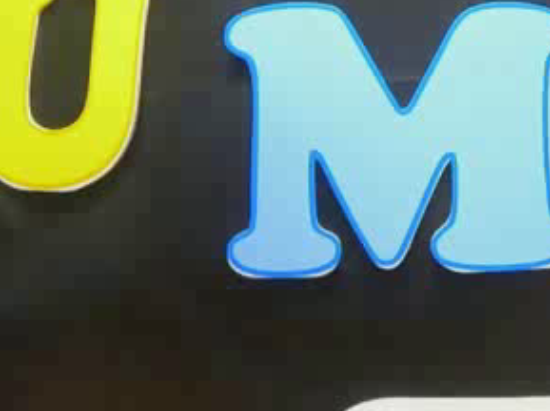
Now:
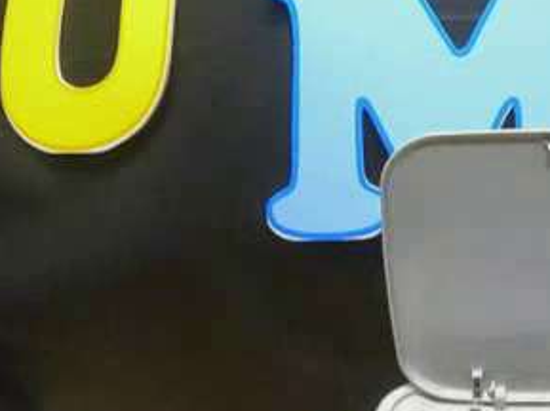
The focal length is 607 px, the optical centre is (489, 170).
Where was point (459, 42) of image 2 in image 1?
[403, 101]
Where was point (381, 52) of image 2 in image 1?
[332, 109]
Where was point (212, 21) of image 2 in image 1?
[176, 73]
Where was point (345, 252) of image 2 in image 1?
[298, 289]
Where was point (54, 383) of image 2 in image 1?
[17, 407]
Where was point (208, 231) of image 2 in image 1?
[171, 267]
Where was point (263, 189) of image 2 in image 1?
[224, 231]
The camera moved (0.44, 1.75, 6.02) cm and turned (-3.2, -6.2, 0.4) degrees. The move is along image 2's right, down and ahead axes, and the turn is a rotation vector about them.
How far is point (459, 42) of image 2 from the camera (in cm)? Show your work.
In image 1: (403, 101)
Lens distortion: too large to triangulate
Estimated depth ≈ 51.6 cm
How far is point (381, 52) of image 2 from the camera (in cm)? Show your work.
In image 1: (332, 109)
Lens distortion: too large to triangulate
Estimated depth ≈ 51.1 cm
